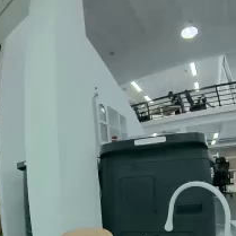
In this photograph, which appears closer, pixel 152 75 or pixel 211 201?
pixel 211 201

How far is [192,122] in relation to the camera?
5.451 metres

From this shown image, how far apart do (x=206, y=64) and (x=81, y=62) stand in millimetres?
6095

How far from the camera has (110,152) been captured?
76.6 centimetres

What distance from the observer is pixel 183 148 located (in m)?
0.731

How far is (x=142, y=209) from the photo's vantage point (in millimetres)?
675

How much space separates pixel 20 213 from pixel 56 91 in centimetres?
110.9

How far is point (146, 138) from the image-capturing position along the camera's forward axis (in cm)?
71.0

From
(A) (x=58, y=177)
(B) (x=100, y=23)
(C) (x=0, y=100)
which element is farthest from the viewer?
(B) (x=100, y=23)

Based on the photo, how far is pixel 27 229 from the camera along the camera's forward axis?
3.315ft

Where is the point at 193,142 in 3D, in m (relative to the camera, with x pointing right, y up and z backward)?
(0.318, -0.091, -0.699)

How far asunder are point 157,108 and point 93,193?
19.104 ft

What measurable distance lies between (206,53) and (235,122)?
2356 mm

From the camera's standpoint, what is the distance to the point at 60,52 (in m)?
0.722

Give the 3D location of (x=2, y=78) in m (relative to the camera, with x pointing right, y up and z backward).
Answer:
(-1.015, 0.419, -1.395)

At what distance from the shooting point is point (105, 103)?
2.603 metres

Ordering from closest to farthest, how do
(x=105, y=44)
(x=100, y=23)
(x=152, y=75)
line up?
(x=100, y=23) → (x=105, y=44) → (x=152, y=75)

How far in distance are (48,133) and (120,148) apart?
308mm

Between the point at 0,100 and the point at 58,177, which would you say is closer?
the point at 58,177

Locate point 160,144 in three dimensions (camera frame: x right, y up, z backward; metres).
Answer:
(0.176, -0.101, -0.695)

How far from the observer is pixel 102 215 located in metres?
0.734

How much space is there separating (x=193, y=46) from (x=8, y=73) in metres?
5.471

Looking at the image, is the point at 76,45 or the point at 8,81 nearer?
the point at 76,45
